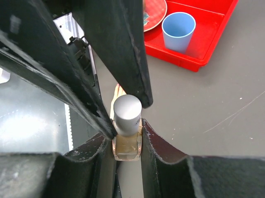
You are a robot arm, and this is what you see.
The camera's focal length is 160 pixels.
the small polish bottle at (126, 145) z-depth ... 109 mm
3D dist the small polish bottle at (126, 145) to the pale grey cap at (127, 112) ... 34 mm
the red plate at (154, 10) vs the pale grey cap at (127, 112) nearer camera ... the pale grey cap
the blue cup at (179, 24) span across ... 87 mm
